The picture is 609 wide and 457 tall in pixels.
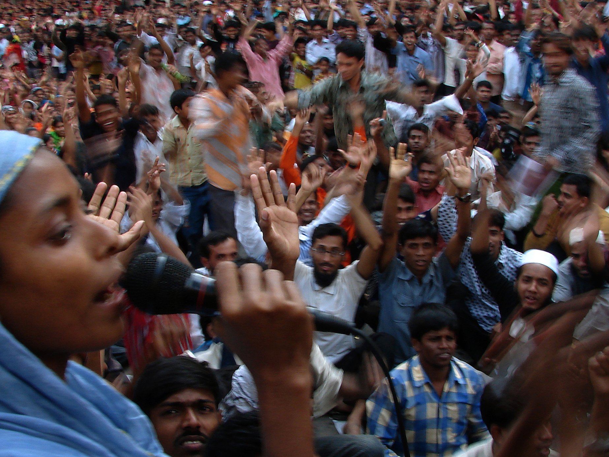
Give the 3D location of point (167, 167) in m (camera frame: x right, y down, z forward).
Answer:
(-1.16, -0.51, 5.80)

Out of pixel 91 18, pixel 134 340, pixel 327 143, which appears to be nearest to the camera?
pixel 134 340

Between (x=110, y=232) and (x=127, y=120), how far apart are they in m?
5.36

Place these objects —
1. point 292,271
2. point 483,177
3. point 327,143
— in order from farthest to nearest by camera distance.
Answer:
point 327,143 > point 483,177 > point 292,271

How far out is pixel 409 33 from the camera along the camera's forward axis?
364 inches

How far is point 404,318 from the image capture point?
3.62 metres

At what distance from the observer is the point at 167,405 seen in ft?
6.75

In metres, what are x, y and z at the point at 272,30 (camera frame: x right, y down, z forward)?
(-0.53, -3.34, 11.66)

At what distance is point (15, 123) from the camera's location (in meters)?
6.71

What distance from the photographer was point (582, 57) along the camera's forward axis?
239 inches

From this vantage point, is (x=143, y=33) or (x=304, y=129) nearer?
(x=304, y=129)

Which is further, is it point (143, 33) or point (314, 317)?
point (143, 33)

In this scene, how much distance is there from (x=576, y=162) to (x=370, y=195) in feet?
4.88

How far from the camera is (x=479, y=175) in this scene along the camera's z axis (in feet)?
18.0

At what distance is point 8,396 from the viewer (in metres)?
0.72

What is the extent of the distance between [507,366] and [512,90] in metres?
6.54

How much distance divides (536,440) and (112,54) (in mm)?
10982

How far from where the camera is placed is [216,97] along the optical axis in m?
4.70

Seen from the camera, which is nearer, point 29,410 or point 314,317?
point 29,410

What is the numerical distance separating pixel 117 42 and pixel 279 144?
761 cm

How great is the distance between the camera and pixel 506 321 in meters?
3.75

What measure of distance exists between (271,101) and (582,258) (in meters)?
3.99

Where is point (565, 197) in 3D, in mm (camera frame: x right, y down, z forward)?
(1729, -203, 4599)
